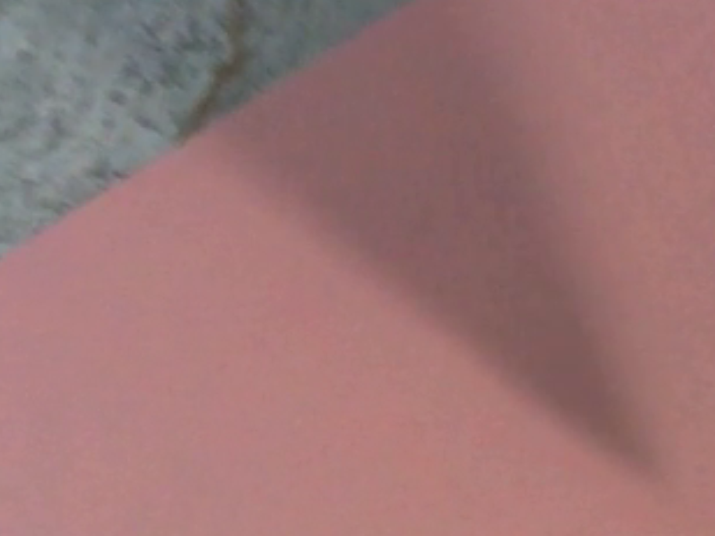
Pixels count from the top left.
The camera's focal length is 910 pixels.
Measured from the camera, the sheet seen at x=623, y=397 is 11 cm away.
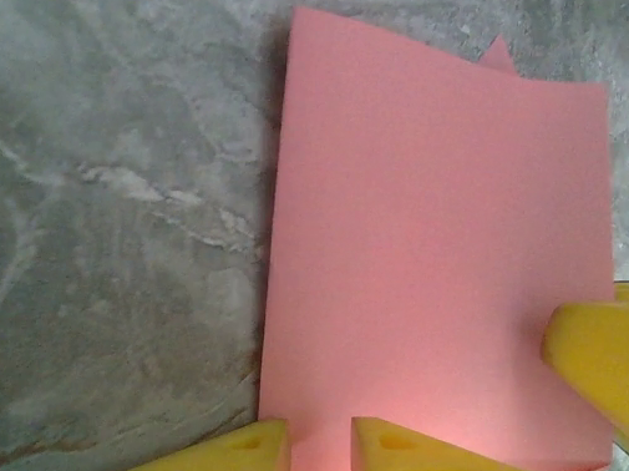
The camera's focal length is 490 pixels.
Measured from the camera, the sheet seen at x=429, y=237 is 11 cm away.
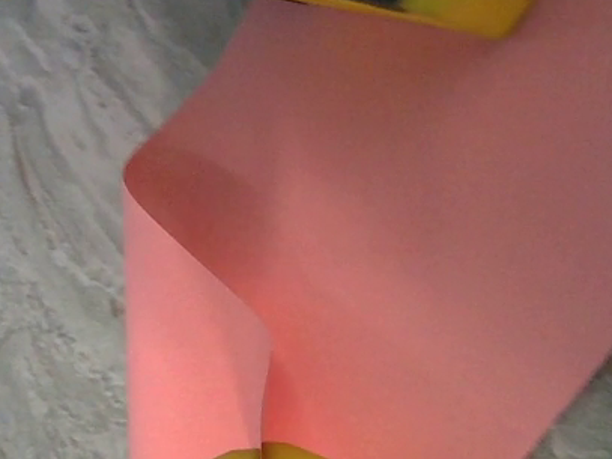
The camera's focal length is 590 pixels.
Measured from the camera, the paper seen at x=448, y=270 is 10 cm away.
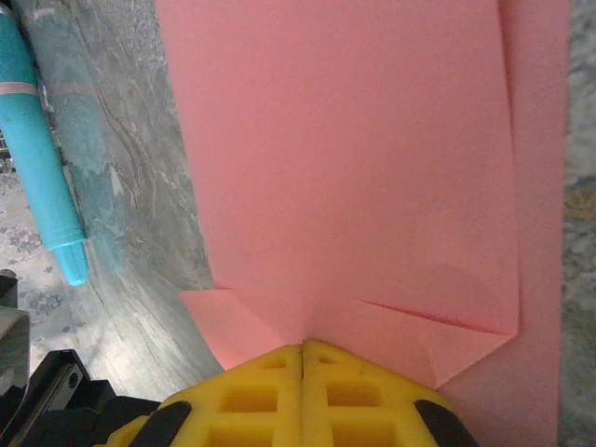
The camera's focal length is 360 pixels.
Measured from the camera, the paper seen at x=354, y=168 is 7 cm away.
